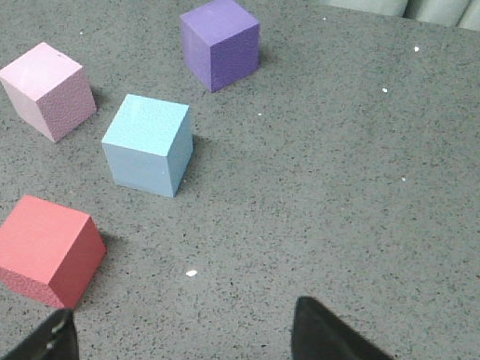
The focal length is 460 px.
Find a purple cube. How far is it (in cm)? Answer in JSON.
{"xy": [219, 32], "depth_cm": 45.6}
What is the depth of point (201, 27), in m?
0.462
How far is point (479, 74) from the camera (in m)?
0.482
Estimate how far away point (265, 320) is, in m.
0.357
